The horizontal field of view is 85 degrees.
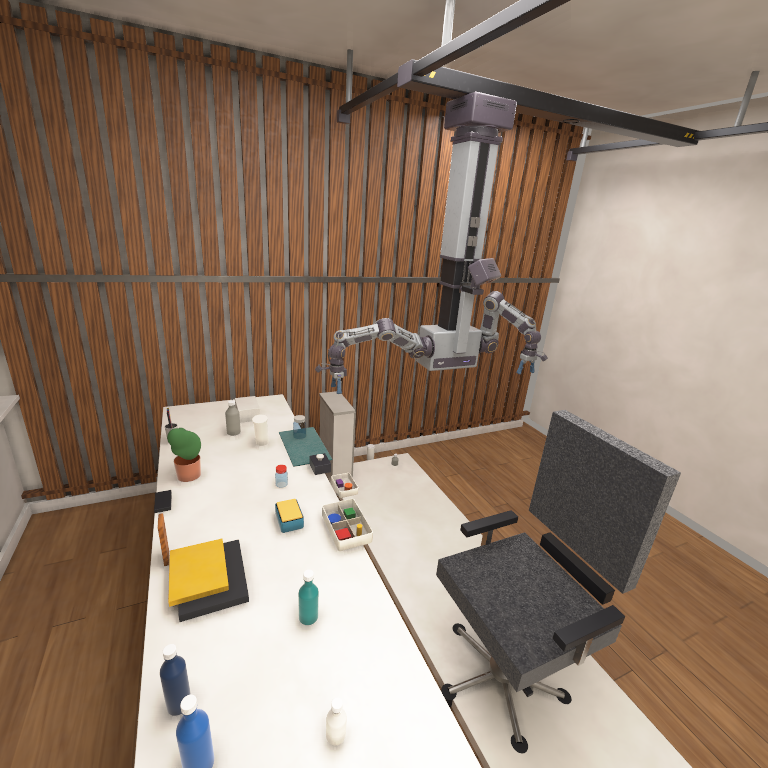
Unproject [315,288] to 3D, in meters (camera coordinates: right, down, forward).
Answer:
(-0.472, -0.657, 2.856)

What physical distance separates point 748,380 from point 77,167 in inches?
161.16

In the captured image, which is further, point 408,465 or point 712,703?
point 408,465

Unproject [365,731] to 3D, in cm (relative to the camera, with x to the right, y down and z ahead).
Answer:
(-4.5, 84.5, 100.9)

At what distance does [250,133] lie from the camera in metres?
2.371

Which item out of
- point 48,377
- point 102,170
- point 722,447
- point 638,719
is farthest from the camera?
point 722,447

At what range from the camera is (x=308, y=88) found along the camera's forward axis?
7.969ft

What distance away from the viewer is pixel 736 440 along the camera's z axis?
272.9 centimetres

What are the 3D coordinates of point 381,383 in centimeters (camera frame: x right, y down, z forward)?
(-2.0, -0.4, 336.6)

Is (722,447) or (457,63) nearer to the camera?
(457,63)

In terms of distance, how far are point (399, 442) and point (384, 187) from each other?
2.039 metres

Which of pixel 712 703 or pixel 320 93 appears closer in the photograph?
pixel 712 703

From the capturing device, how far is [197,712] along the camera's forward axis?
2.845 feet

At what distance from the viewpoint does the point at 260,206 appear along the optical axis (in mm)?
2530

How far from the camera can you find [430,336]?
83.54 inches

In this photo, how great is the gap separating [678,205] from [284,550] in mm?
3361

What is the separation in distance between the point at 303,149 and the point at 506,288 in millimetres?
1938

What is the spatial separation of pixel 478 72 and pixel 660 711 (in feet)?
10.896

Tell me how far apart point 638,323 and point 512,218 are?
128.8 cm

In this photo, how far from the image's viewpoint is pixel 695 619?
2242 mm

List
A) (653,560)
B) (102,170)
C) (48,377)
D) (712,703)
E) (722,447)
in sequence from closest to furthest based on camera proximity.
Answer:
(712,703)
(102,170)
(48,377)
(653,560)
(722,447)

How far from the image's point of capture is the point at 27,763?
148.8 cm

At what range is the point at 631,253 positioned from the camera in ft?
10.658
